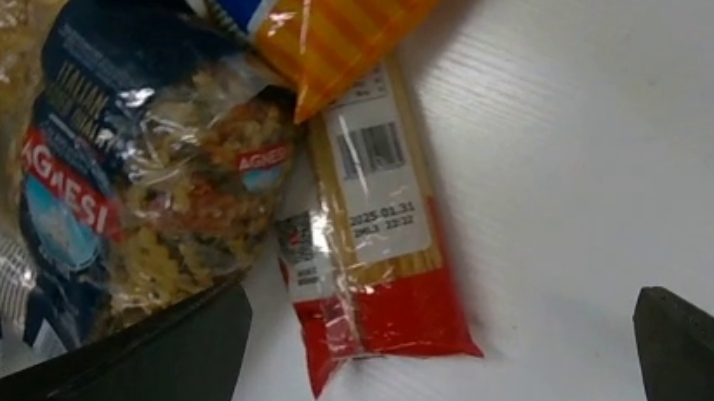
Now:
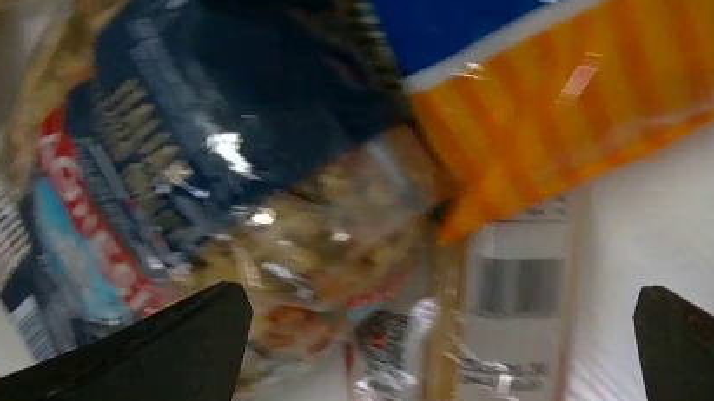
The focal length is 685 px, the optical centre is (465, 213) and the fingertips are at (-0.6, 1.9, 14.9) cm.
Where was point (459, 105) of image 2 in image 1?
[277, 26]
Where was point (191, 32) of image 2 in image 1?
[91, 18]
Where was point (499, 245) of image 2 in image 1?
[346, 123]
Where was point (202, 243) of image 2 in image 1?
[127, 145]
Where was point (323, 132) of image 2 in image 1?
[188, 54]
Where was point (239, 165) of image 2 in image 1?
[138, 84]
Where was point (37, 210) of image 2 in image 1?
[30, 207]
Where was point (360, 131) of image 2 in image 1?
[214, 52]
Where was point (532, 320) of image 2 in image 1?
[388, 170]
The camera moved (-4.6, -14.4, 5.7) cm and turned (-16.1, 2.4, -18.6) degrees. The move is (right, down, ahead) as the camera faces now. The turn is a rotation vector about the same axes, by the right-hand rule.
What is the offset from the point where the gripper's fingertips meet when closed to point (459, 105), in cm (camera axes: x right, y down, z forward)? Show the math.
Same point in image 1: (277, 26)
Lens distortion: small
Without the rotation = (277, 26) rotated by (16.1, -2.4, 18.6) degrees = (332, -272)
Shift in y = -272 - 105 = -377 px
Pixels from centre = -272 - 213 = -485 px
Depth = (focal length × move down - pixels from centre × move ahead) / shift = (685 × (-14.4) - (-485) × 5.7) / (-377) = (-9864 - (-2764.5)) / (-377) = -7099.5 / (-377) = 18.8 cm
Right of the camera = (x - centre x) × depth / focal length = (459 - 465) × 18.8 / 685 = -0.2 cm
Down from the camera = (y - centre y) × depth / focal length = (105 - 213) × 18.8 / 685 = -3.0 cm
From the fingertips = (right, down, depth) - fingertips = (-0.2, -3.0, 18.8) - (-0.6, 1.9, 14.9) = (0.4, -4.9, 3.9) cm
Between the fingers? no
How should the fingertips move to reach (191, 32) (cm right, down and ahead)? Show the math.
Same point in image 1: (91, 18)
Lens distortion: small
Without the rotation = (91, 18) rotated by (16.1, -2.4, 18.6) degrees = (120, -365)
Shift in y = -365 - 32 = -397 px
Pixels from centre = -365 - 213 = -578 px
Depth = (focal length × move down - pixels from centre × move ahead) / shift = (685 × (-14.4) - (-578) × 5.7) / (-397) = (-9864 - (-3294.6)) / (-397) = -6569.4 / (-397) = 16.5 cm
Right of the camera = (x - centre x) × depth / focal length = (191 - 465) × 16.5 / 685 = -6.6 cm
Down from the camera = (y - centre y) × depth / focal length = (32 - 213) × 16.5 / 685 = -4.4 cm
From the fingertips = (right, down, depth) - fingertips = (-6.6, -4.4, 16.5) - (-0.6, 1.9, 14.9) = (-6.0, -6.3, 1.6) cm
Between the fingers? no
